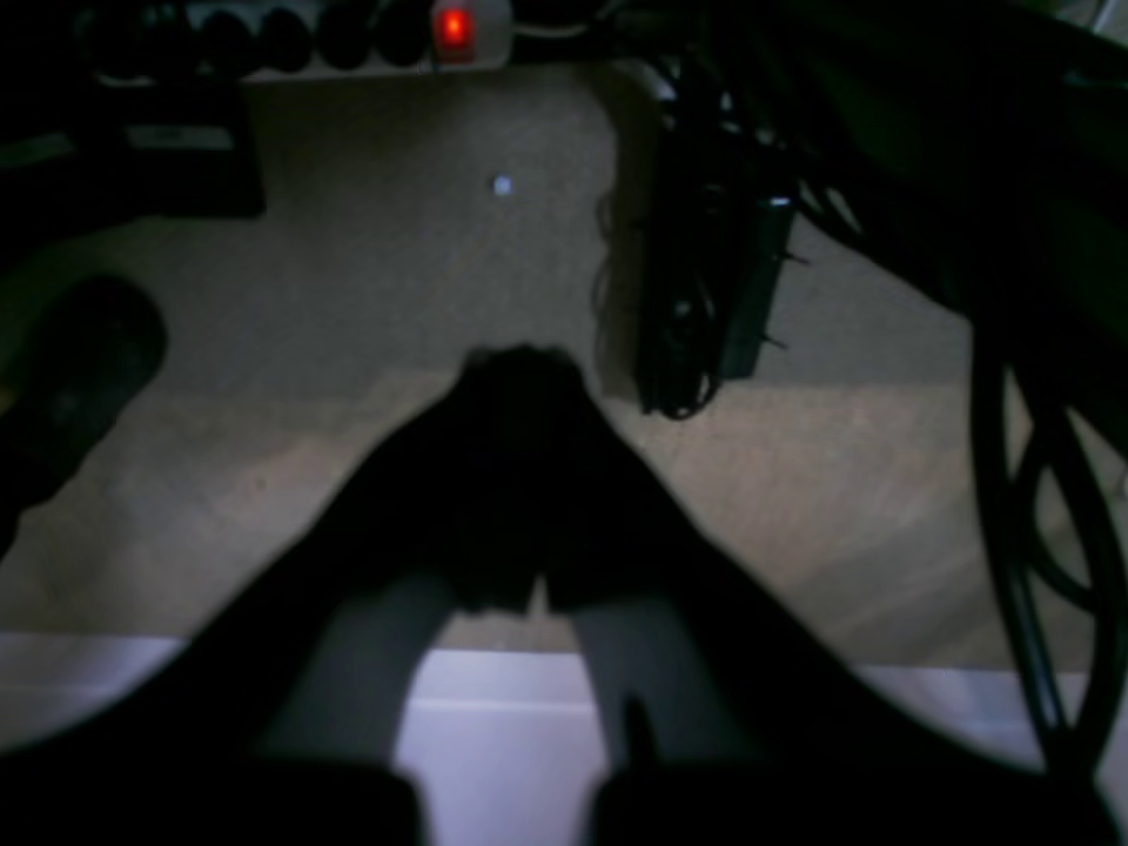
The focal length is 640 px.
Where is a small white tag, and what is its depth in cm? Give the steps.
Position in the image: (145, 136)
Edges: (127, 136), (231, 139)
Span in pixels = sqrt((231 - 127)^2 + (139 - 136)^2) = 104 px
Real span ≈ 9.7 cm
Distance from the camera = focal length * real span / span in pixels = 640 * 9.7 / 104 = 59.7 cm
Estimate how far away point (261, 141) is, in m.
0.605
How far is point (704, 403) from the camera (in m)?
0.701
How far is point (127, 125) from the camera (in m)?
0.564
